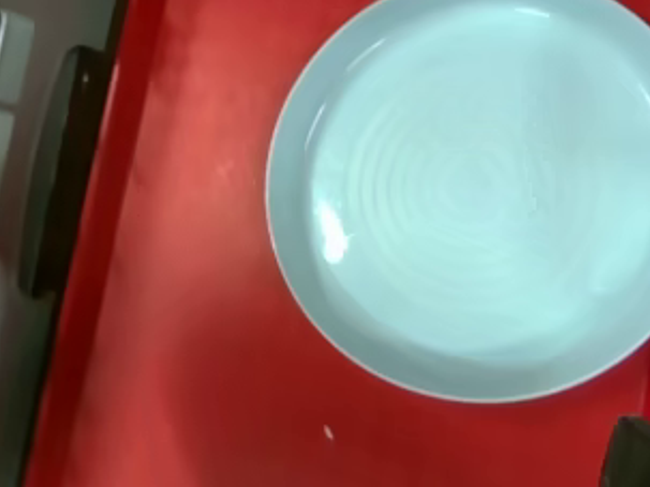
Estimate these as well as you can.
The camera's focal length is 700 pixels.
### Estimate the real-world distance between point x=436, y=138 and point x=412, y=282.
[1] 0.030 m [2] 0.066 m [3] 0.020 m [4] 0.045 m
[2]

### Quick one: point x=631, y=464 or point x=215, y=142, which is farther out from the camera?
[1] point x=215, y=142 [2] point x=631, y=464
[1]

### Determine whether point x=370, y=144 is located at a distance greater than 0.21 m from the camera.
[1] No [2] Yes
[2]

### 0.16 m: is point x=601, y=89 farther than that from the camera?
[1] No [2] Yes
[2]

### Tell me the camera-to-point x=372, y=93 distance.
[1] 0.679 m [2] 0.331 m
[2]

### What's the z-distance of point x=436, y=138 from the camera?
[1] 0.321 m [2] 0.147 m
[1]

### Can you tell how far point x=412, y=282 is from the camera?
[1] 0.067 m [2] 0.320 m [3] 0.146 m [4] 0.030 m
[2]

